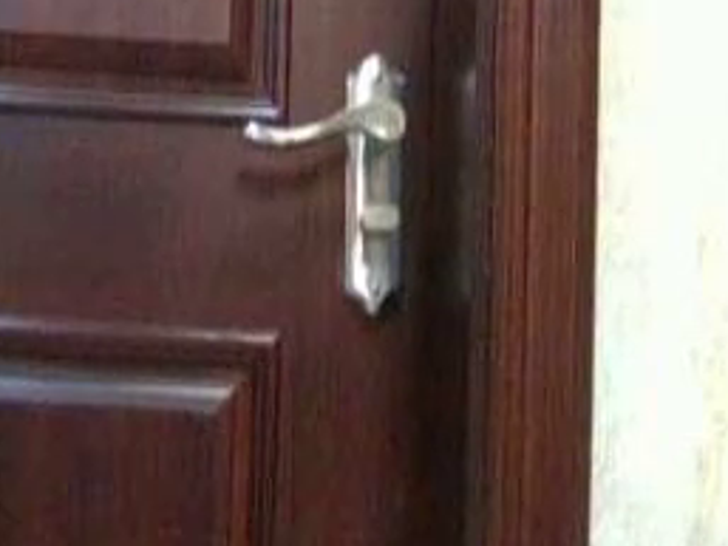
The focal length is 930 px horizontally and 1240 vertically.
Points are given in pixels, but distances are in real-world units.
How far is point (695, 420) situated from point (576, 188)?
14.6 centimetres

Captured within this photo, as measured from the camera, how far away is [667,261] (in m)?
0.677

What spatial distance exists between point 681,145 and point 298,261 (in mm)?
271

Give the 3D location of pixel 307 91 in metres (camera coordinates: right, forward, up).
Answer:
(-0.047, 0.734, 0.106)

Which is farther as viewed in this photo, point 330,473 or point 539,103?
point 330,473

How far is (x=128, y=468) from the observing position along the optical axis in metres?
0.677

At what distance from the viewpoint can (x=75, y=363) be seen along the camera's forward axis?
0.675 m

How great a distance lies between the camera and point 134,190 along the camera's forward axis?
69.6 centimetres

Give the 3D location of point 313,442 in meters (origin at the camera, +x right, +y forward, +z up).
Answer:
(-0.040, 0.708, -0.099)

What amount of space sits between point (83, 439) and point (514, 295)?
32.1 cm

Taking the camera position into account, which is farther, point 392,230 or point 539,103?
point 392,230

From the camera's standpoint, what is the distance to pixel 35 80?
687 millimetres

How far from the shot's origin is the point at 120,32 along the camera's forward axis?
0.706 meters

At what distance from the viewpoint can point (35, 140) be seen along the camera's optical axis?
0.683m

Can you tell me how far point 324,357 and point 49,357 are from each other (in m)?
0.213

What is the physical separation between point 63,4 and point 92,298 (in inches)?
6.95

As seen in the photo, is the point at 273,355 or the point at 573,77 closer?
the point at 573,77

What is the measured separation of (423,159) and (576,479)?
0.726ft

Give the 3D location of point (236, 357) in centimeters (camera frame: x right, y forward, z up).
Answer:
(-9.9, 70.2, -4.9)

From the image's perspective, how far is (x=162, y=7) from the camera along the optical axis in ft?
2.346

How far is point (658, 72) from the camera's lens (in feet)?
2.259
